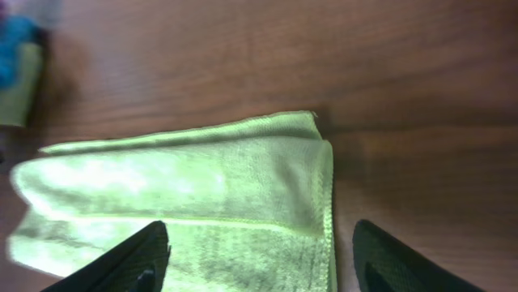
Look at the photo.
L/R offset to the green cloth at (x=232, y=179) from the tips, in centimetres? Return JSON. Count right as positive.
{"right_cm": -1.6}
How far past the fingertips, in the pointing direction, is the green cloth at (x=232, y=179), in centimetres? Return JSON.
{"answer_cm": 7.2}
